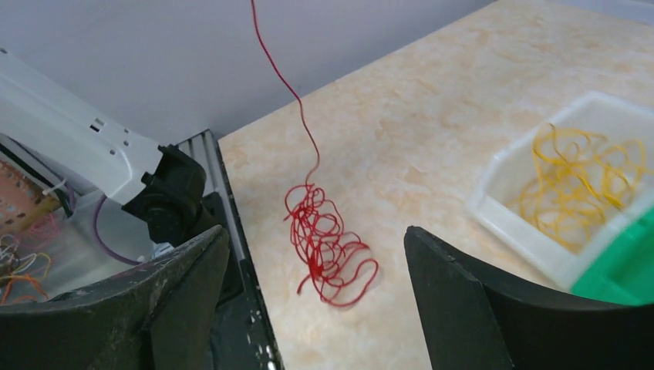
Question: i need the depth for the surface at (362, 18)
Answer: 67.3 cm

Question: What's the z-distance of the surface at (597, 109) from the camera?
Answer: 34.5 cm

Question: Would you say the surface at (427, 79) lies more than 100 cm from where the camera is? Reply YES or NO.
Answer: NO

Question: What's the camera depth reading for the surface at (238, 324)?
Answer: 37.5 cm

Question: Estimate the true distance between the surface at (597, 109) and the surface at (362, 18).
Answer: 46.9 cm

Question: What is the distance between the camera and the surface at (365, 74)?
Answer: 66.2 cm

